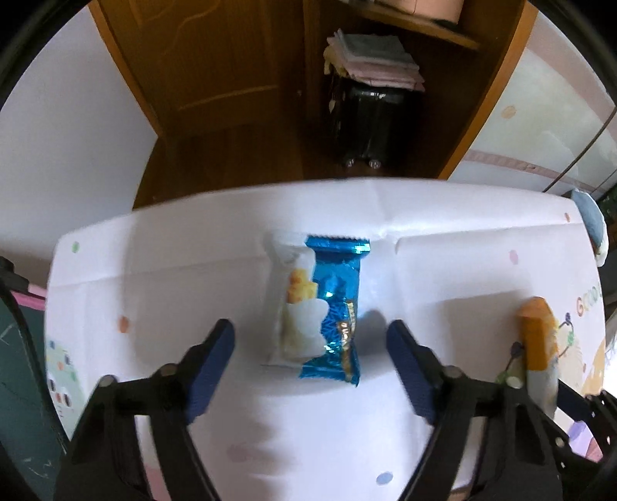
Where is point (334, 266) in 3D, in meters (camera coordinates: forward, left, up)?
(0.110, -0.013, -0.002)

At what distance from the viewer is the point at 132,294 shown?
0.129 metres

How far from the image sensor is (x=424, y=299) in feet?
0.405

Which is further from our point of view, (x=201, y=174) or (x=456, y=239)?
(x=201, y=174)

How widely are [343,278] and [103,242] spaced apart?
0.191 m

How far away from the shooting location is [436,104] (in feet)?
1.722

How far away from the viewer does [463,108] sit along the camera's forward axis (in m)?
0.423

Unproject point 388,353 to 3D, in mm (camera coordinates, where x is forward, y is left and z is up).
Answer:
(115, -44, -49)

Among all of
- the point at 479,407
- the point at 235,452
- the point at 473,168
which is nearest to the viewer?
the point at 479,407

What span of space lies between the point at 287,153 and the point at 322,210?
959 mm

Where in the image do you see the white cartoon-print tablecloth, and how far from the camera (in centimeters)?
(193, 278), 13.2 centimeters

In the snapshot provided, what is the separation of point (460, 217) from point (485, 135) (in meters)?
0.629

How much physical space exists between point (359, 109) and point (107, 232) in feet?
2.590

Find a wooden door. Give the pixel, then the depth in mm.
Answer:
(216, 69), 746 mm

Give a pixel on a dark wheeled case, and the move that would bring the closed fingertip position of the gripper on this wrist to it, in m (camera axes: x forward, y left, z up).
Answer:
(370, 123), offset (0.590, -0.228, 0.523)

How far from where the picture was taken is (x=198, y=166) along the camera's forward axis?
973 mm

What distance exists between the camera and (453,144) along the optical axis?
0.523m

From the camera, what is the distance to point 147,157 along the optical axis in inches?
37.34

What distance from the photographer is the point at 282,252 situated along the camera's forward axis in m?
0.124
